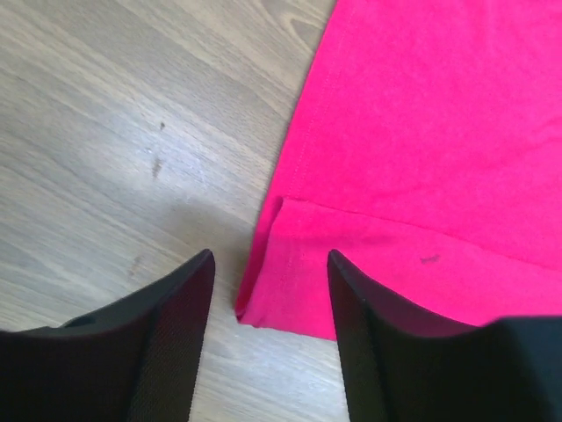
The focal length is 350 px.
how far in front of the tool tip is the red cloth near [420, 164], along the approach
~11.1 centimetres.
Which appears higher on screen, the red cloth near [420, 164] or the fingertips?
The red cloth near [420, 164].
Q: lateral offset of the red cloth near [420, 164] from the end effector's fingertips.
10.8 centimetres right.
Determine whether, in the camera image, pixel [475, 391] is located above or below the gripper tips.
Below.
